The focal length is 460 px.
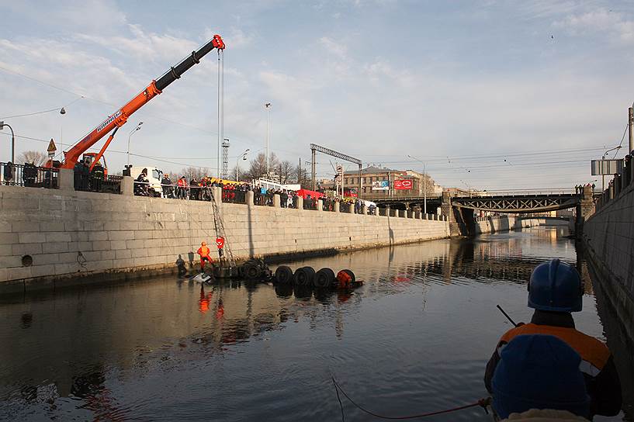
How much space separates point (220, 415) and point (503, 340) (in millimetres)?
5161

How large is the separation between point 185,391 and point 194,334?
13.6 ft

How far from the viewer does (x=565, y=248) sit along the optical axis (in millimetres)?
57125

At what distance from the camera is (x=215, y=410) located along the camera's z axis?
285 inches

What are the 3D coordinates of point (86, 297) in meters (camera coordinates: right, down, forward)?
(-8.72, 3.27, 17.47)

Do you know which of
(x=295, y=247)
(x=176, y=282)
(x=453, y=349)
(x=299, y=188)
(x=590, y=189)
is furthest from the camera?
(x=590, y=189)

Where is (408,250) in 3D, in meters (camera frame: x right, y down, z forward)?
(10.29, 4.40, 51.91)

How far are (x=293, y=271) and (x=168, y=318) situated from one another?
14125 mm

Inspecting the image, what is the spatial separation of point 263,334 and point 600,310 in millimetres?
12278

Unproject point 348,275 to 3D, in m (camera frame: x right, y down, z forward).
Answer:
(1.42, 2.89, 20.58)

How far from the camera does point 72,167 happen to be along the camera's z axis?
2539 cm

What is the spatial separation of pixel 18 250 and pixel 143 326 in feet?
27.9

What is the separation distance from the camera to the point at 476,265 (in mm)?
34188

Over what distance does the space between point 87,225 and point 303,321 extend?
12352mm

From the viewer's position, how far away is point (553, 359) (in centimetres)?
229

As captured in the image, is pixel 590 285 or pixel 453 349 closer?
pixel 453 349

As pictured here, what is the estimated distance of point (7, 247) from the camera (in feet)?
57.7

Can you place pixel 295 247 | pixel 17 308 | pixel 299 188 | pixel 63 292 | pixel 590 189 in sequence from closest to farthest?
pixel 17 308 < pixel 63 292 < pixel 295 247 < pixel 299 188 < pixel 590 189

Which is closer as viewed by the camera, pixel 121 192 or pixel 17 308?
pixel 17 308

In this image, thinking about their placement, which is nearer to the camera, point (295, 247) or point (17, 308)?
point (17, 308)

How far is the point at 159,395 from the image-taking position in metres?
7.84

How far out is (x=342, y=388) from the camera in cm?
838

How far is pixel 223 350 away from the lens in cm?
1064
